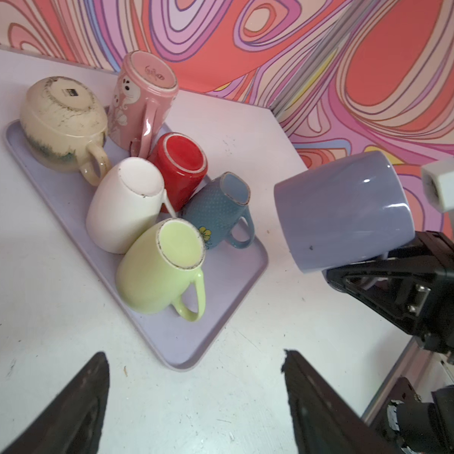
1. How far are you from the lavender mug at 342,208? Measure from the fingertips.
16 cm
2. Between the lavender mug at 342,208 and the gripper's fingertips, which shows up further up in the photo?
the lavender mug at 342,208
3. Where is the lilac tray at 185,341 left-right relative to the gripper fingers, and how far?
1 cm to the left
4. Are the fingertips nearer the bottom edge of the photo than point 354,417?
no
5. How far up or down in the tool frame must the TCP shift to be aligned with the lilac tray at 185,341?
18 cm down
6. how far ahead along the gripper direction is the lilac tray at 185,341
16 cm
